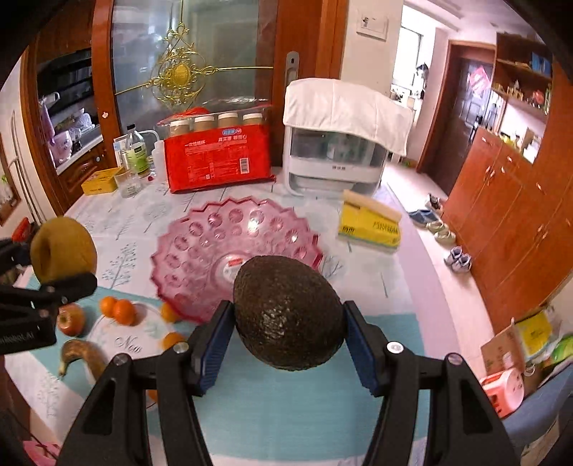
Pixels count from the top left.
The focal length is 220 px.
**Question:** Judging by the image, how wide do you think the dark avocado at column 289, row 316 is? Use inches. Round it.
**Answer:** 2

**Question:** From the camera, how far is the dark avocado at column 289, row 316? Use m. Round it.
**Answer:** 0.09

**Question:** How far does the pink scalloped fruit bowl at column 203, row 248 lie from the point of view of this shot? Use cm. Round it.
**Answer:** 40

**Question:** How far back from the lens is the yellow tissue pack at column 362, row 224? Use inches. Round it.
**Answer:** 17

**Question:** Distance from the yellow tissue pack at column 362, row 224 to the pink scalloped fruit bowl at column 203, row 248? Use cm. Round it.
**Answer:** 32

